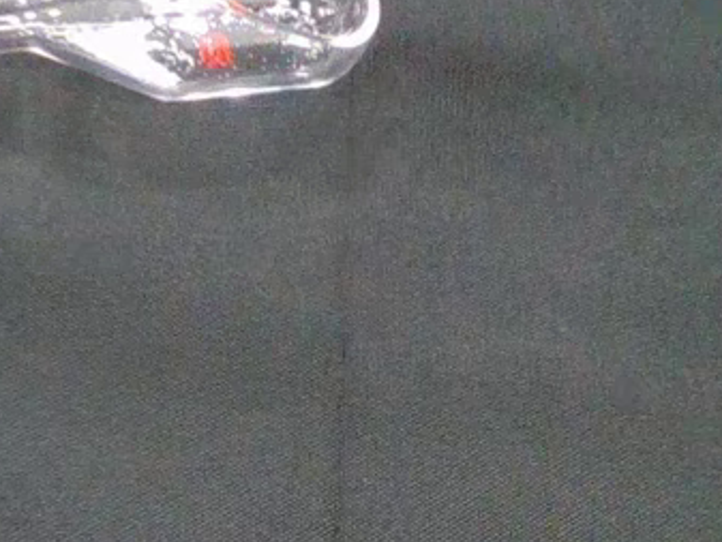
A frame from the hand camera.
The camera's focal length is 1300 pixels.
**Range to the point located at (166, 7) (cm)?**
25.4 cm

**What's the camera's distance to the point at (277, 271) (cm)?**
25.7 cm

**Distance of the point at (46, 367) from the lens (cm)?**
23.6 cm

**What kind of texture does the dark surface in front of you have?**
A fine woven fabric texture

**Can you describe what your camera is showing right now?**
A shiny, clear object with small red marks pokes into the top left of the view, over a dark grey woven fabric surface.

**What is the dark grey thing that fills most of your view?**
A piece of cloth

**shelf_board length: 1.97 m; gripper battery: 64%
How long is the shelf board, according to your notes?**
The shelf board is 1.97 m long.

